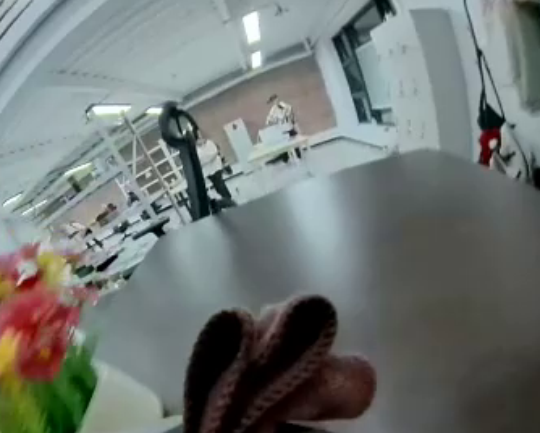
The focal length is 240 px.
Q: I'd like to know how much farther the surface at (199, 243) is than the cloth at (270, 365) from where the camera is. (in cm)
A: Approximately 46.0 centimeters
Q: Compute the depth of the surface at (356, 222) in camera coordinates. (in cm)
A: Approximately 38.5 centimeters
Q: How much farther from the camera is the surface at (337, 180) than the surface at (388, 407)? (in cm)
A: Approximately 45.4 centimeters
Q: What is the Euclidean distance between the surface at (199, 243) and the cloth at (270, 365)? (in cm)
A: Approximately 48.6 centimeters
